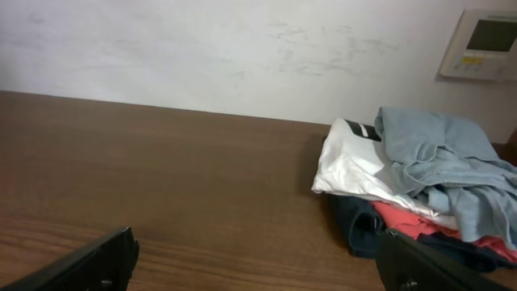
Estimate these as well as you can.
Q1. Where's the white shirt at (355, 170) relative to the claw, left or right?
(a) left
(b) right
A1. b

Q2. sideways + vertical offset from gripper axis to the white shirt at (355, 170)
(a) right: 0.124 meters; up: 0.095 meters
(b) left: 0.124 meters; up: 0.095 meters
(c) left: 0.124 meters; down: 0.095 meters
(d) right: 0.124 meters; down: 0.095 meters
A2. d

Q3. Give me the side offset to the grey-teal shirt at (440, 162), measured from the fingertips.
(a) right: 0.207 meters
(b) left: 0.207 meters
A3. a

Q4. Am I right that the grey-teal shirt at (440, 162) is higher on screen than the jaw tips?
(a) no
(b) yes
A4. b

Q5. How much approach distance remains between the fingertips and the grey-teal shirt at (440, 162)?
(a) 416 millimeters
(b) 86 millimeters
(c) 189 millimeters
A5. c

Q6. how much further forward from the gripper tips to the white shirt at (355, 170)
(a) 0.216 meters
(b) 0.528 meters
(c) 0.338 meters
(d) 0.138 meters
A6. a

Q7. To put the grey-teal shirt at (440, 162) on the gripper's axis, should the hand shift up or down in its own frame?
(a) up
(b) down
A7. b

